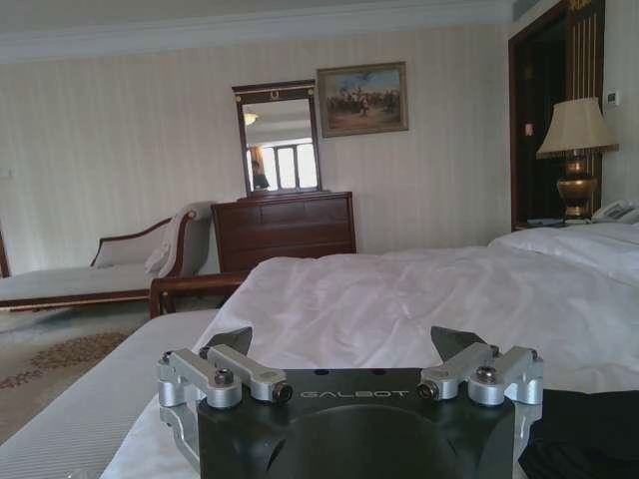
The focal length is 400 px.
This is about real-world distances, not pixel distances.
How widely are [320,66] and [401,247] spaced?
184.1 cm

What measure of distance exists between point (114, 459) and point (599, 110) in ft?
9.403

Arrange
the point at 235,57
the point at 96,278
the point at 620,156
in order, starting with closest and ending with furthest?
the point at 620,156 < the point at 96,278 < the point at 235,57

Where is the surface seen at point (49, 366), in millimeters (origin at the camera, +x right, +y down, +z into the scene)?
(-1666, 745, 2386)

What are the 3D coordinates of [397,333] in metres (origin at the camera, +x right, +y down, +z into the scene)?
(0.158, 0.184, 0.817)

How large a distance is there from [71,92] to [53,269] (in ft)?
5.382

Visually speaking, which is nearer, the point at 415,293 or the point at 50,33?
the point at 415,293

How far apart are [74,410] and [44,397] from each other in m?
1.354

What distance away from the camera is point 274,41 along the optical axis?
3.505 meters

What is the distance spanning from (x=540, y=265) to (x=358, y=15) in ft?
10.252

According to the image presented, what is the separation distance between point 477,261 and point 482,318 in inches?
23.99

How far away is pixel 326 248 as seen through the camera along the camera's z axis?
10.845 ft

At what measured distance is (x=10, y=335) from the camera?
3016mm

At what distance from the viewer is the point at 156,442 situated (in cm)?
47.1

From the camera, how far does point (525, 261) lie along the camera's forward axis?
130.9 cm

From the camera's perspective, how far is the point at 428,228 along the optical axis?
378.6 cm

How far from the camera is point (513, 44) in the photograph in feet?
11.248

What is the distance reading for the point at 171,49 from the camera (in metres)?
3.489

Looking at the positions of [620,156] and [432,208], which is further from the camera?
[432,208]

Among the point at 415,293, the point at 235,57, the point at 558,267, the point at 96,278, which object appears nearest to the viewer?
the point at 415,293

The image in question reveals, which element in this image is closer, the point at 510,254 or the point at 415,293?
the point at 415,293

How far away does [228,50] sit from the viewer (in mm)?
3504

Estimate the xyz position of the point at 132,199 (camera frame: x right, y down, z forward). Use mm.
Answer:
(-1773, -432, 3667)
